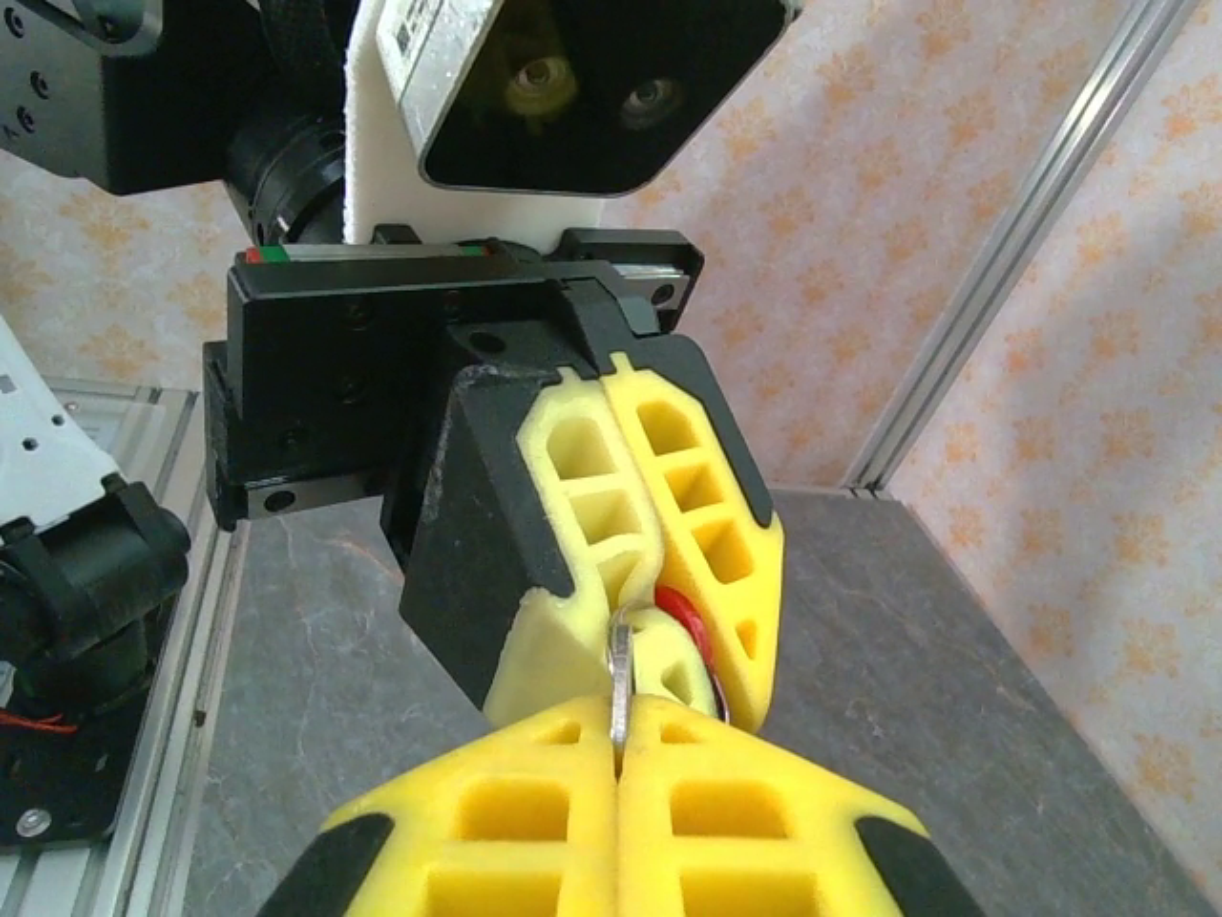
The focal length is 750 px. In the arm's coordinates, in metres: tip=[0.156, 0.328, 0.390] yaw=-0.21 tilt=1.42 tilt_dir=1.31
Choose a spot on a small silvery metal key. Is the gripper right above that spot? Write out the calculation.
Small silvery metal key: at (621, 679)
Going straight down, the gripper lands: below the picture
Offset right in the picture ≈ -0.003 m
Offset up in the picture ≈ 0.000 m
Picture right, in the arm's axes = (cos(yaw), sin(yaw)) = (cos(-0.21), sin(-0.21)) = (0.978, -0.208)
Picture up, in the arm's axes = (-sin(yaw), cos(yaw)) = (0.208, 0.978)
Move = offset right × picture right + offset up × picture up = -0.003 × (0.978, -0.208) + 0.000 × (0.208, 0.978) = (-0.003, 0.001) m
Target = tip + move = (0.156, 0.328) + (-0.003, 0.001) = (0.153, 0.329) m
Length of the move = √((-0.003)² + 0.001²) = 0.003 m
Lined up (within 0.02 m)? 0.003 < 0.02, so yes
